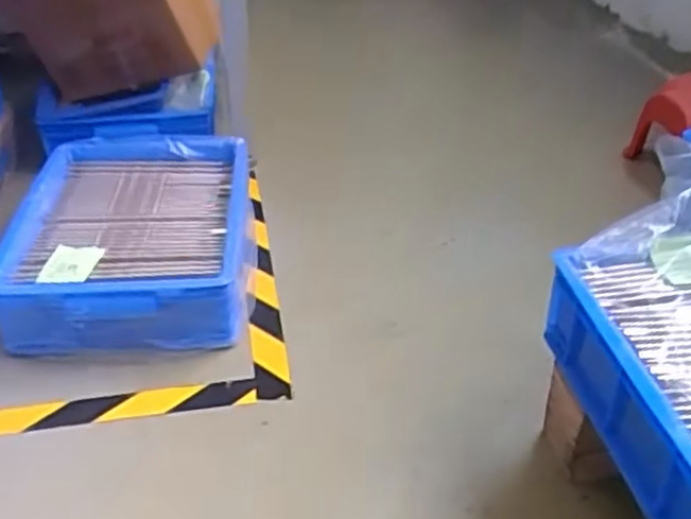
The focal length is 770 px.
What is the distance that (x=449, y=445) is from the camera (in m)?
0.883

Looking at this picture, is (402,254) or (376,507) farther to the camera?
(402,254)

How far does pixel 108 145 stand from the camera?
4.280 ft

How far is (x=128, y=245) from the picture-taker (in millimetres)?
1080

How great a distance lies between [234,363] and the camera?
1017 millimetres

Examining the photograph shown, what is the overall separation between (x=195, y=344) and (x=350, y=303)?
0.725ft

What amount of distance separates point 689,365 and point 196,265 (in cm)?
60.7

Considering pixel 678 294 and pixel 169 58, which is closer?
pixel 678 294

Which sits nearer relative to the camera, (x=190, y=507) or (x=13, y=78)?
(x=190, y=507)

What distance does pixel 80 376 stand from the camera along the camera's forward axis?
1019mm

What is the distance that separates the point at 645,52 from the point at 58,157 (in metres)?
1.352

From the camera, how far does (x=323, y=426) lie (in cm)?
91.6

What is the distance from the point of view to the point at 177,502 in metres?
0.840

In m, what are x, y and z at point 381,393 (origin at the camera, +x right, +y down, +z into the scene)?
(0.044, 0.164, 0.948)

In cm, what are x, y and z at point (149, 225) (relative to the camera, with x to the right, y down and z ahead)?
(-28.8, -5.0, 113.5)

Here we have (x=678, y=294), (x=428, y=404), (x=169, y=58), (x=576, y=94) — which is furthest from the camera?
(x=576, y=94)

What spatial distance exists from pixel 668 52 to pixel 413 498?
1.328 meters

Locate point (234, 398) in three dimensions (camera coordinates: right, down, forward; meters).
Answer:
(-0.140, 0.175, 0.968)

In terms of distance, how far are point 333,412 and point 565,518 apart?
11.30 inches

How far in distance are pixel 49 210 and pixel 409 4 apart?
1638 millimetres

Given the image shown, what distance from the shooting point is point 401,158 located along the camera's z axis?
6.508ft

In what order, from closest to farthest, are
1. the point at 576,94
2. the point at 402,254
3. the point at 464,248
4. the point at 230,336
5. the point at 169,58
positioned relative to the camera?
the point at 230,336 → the point at 402,254 → the point at 169,58 → the point at 464,248 → the point at 576,94

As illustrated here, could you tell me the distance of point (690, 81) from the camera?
1.345 m
